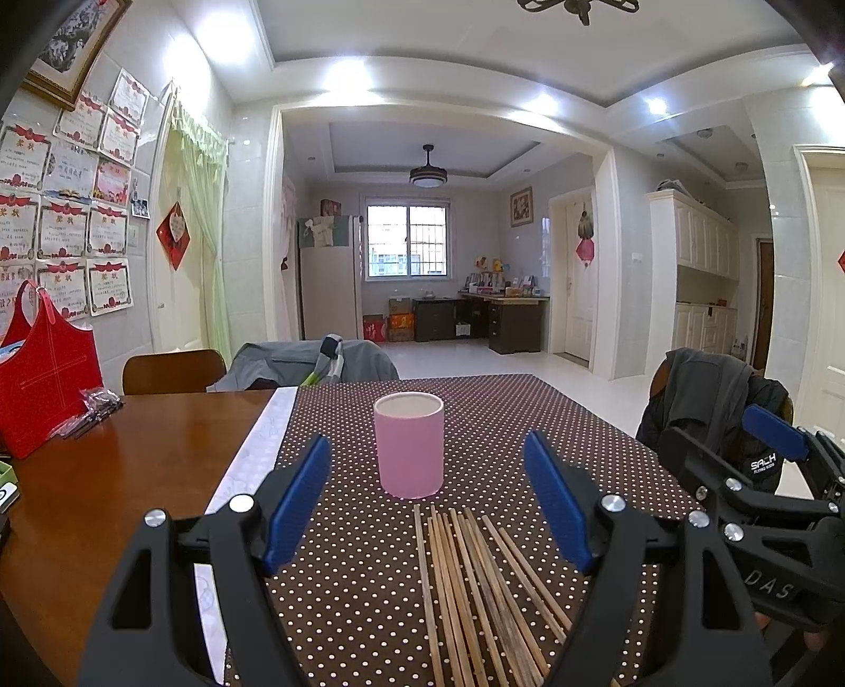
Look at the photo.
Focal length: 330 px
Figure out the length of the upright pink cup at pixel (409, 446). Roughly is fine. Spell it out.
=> fourteen centimetres
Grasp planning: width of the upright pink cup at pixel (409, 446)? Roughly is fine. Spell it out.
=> eight centimetres
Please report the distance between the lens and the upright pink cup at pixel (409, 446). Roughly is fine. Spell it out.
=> thirty-six centimetres
